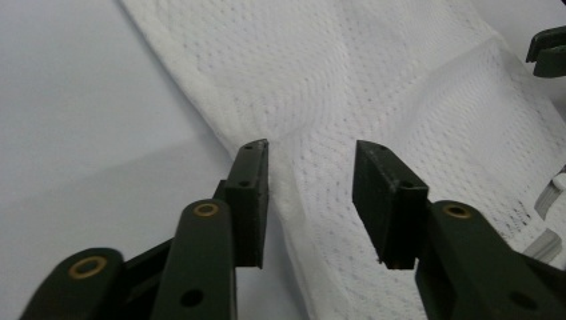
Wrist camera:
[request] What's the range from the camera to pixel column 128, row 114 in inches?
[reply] 4.6 inches from the camera.
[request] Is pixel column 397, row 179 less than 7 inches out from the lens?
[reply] yes
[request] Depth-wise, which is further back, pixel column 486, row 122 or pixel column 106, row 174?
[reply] pixel column 486, row 122
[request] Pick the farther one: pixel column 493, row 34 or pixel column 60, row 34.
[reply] Pixel column 493, row 34 lies farther out.
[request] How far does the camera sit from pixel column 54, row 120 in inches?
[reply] It's about 4.2 inches away.
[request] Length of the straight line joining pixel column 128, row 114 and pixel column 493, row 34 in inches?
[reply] I get 12.3 inches.
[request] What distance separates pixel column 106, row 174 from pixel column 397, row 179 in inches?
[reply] They're about 4.0 inches apart.
